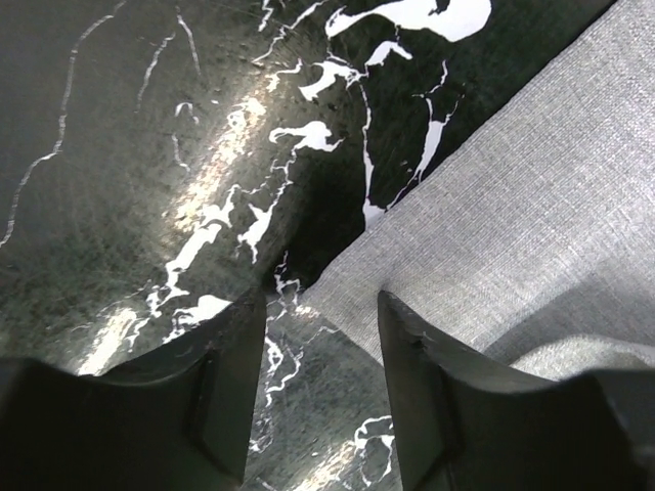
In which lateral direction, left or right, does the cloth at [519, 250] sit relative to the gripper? Right!
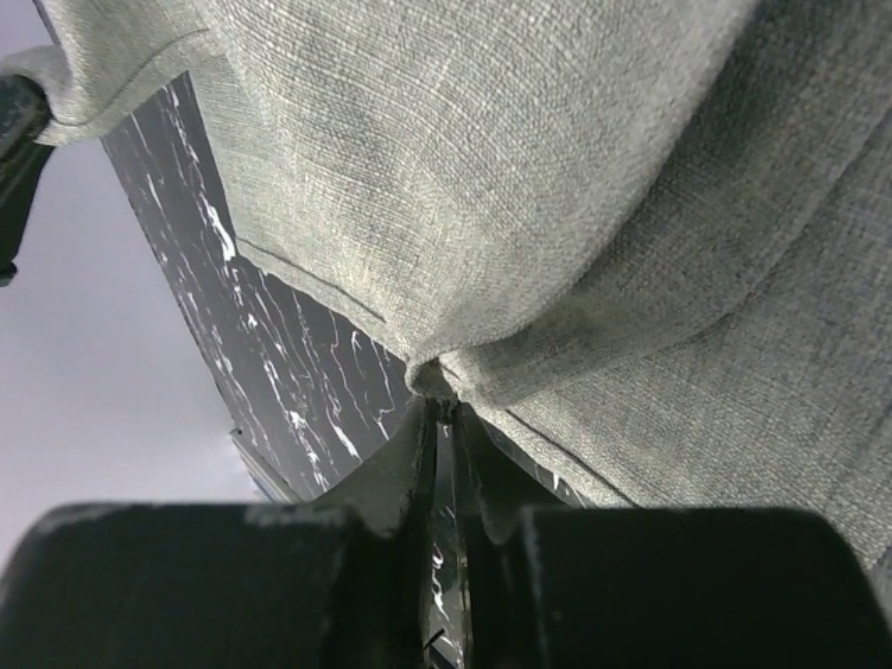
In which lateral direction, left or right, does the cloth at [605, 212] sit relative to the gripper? Right!
